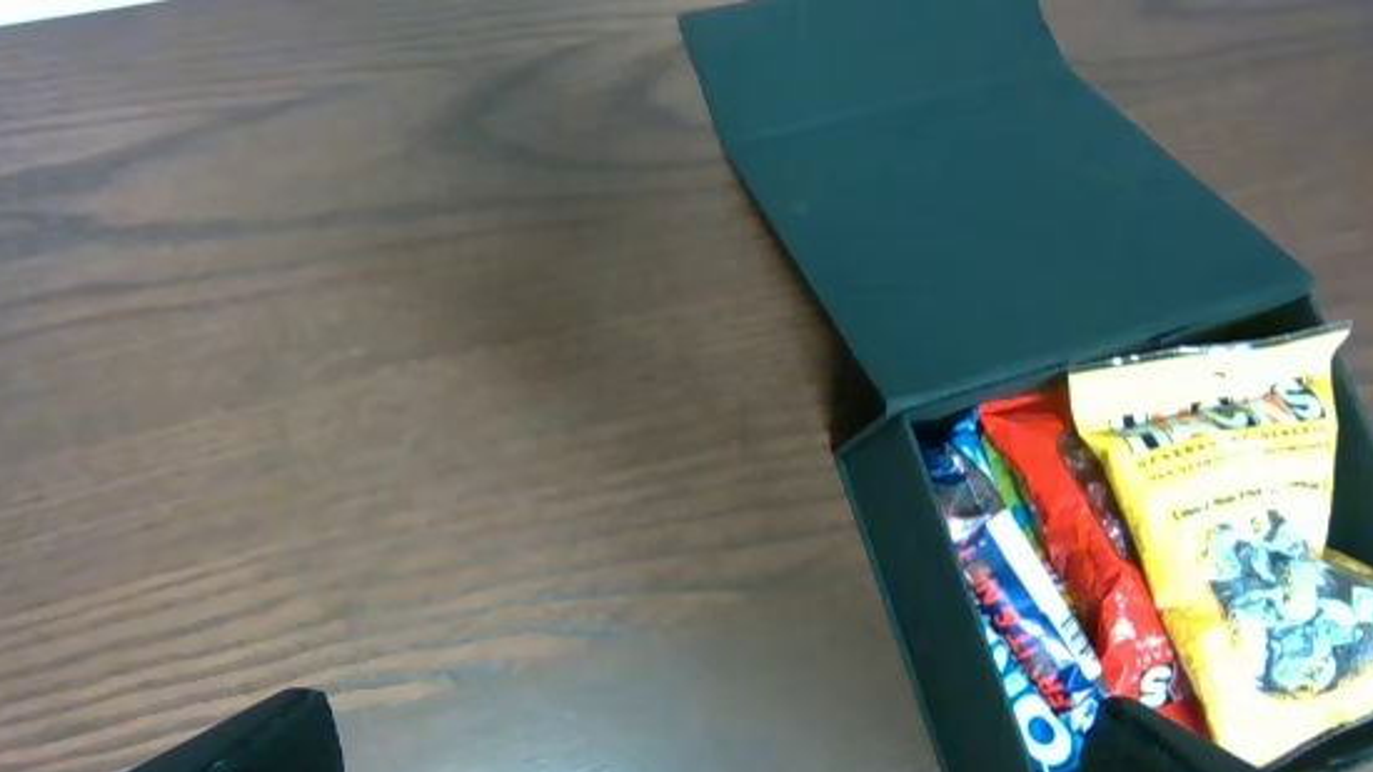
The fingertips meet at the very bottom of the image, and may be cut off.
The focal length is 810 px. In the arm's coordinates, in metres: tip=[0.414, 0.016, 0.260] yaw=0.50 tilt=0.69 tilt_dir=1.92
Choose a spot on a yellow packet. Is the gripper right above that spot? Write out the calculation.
Yellow packet: pixel (1204, 420)
Going straight down, the gripper lands at: (624, 665)
Gap right in the picture ≈ 0.230 m
Gap up in the picture ≈ 0.099 m
Picture right, in the arm's axes = (cos(yaw), sin(yaw)) = (cos(0.50), sin(0.50)) = (0.878, 0.479)
Picture up, in the arm's axes = (-sin(yaw), cos(yaw)) = (-0.479, 0.878)
Move = gap right * picture right + gap up * picture up = 0.230 * (0.878, 0.479) + 0.099 * (-0.479, 0.878) = (0.155, 0.197) m
Goal = tip + move = (0.414, 0.016) + (0.155, 0.197) = (0.569, 0.213) m
Distance to move = sqrt(0.155^2 + 0.197^2) = 0.251 m
Lined up (within 0.02 m)? 0.251 >= 0.02, so no
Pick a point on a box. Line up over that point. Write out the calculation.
Box: pixel (1009, 241)
Going straight down, the gripper lands at: (624, 665)
Gap right in the picture ≈ 0.162 m
Gap up in the picture ≈ 0.182 m
Picture right, in the arm's axes = (cos(yaw), sin(yaw)) = (cos(0.50), sin(0.50)) = (0.878, 0.479)
Picture up, in the arm's axes = (-sin(yaw), cos(yaw)) = (-0.479, 0.878)
Move = gap right * picture right + gap up * picture up = 0.162 * (0.878, 0.479) + 0.182 * (-0.479, 0.878) = (0.055, 0.237) m
Goal = tip + move = (0.414, 0.016) + (0.055, 0.237) = (0.469, 0.253) m
Distance to move = sqrt(0.055^2 + 0.237^2) = 0.243 m
Lined up before the move (within 0.02 m)? 0.243 >= 0.02, so no
